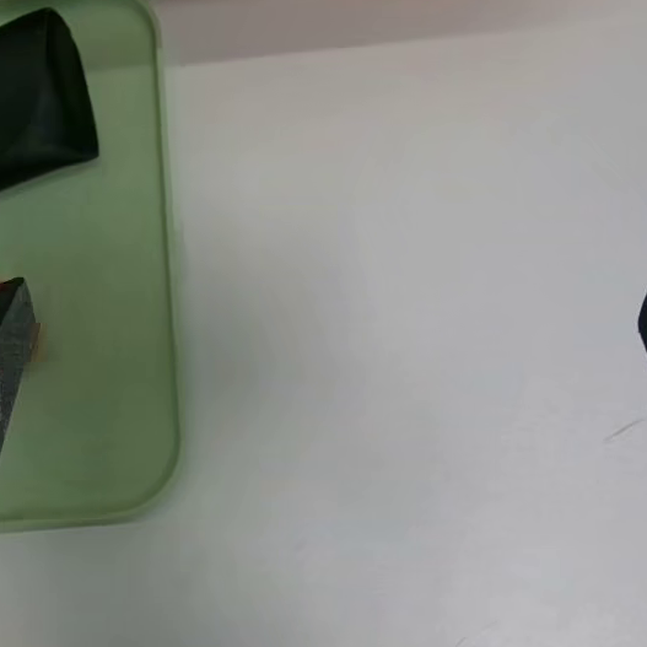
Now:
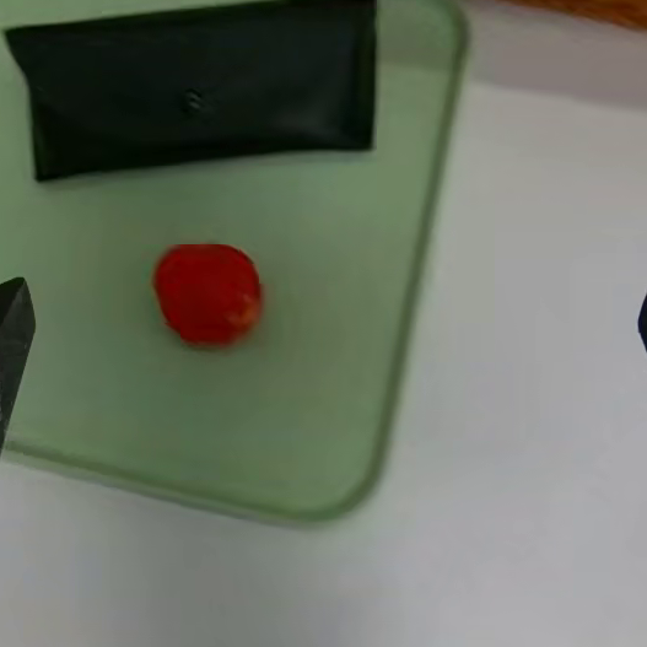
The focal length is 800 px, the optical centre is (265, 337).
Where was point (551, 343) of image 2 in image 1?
[308, 280]
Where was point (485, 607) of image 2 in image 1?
[314, 535]
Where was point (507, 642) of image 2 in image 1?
[342, 561]
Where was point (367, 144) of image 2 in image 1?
[95, 151]
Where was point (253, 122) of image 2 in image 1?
out of view
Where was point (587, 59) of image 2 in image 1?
[273, 17]
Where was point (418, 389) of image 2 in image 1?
[201, 359]
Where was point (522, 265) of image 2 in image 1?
[264, 218]
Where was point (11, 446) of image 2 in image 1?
out of view
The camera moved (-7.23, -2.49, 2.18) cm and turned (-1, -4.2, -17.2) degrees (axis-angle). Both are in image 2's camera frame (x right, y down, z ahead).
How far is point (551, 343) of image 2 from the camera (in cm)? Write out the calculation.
Same point in image 1: (308, 280)
Lens distortion: small
With the camera's turn undone = (308, 280) rotated by (1, 4.2, 17.2) degrees = (384, 290)
Disparity in x = 384 − 551 = -167 px
Pixels from centre = 384 − 265 = 119 px
Depth = (focal length × move right − pixels from centre × move ahead) / disparity = (800 × (-7.23) − 119 × 2.18) / (-167) = (-5784 − 259.42) / (-167) = -6043.42 / (-167) = 36.2 cm
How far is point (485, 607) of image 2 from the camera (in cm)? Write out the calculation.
Same point in image 1: (314, 535)
Lens distortion: small
With the camera's turn undone = (314, 535) rotated by (1, 4.2, 17.2) degrees = (313, 536)
Disparity in x = 313 − 485 = -172 px
Pixels from centre = 313 − 265 = 48 px
Depth = (focal length × move right − pixels from centre × move ahead) / disparity = (800 × (-7.23) − 48 × 2.18) / (-172) = (-5784 − 104.64) / (-172) = -5888.64 / (-172) = 34.2 cm
